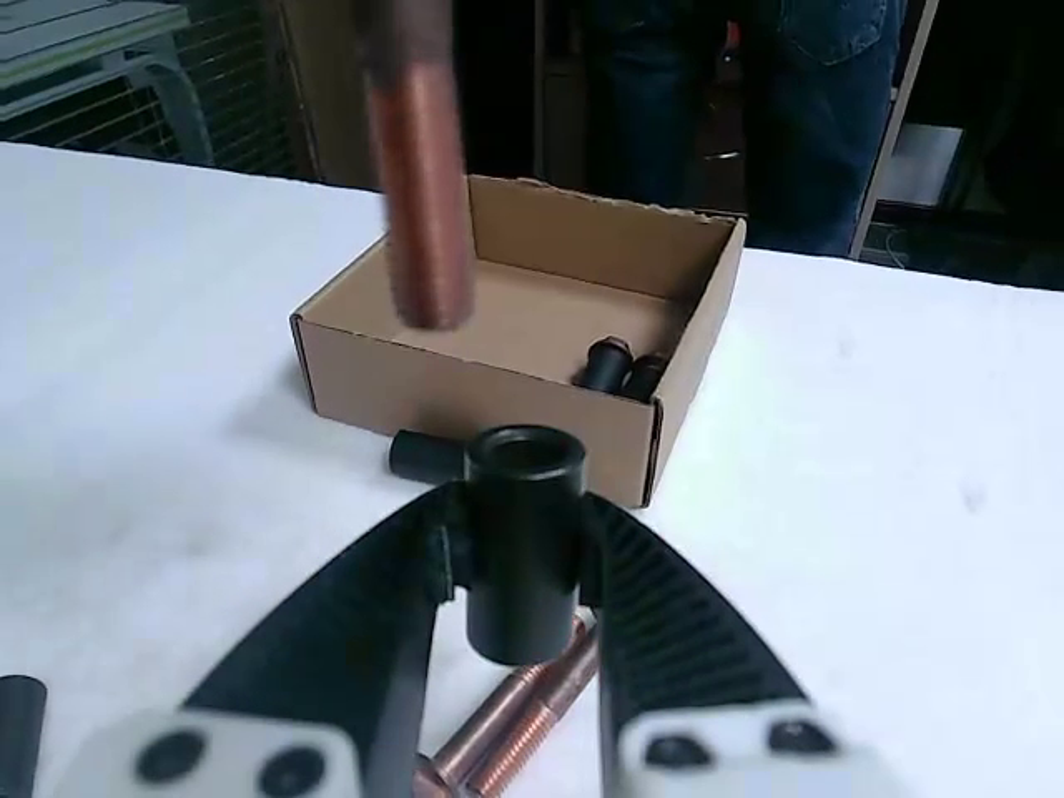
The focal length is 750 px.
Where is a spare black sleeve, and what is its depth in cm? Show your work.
Position in the image: (424, 453)
Edges: (422, 483), (431, 435)
Span in pixels = √((431 − 422)² + (483 − 435)²) = 49 px
Actual span ≈ 1.9 cm
Distance from the camera = focal length × actual span ÷ span in pixels = 750 × 1.9 ÷ 49 = 29.1 cm
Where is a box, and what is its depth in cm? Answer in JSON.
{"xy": [501, 401], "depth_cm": 29.0}
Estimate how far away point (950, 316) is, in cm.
40.2
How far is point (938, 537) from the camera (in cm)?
27.9
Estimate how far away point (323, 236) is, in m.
0.456
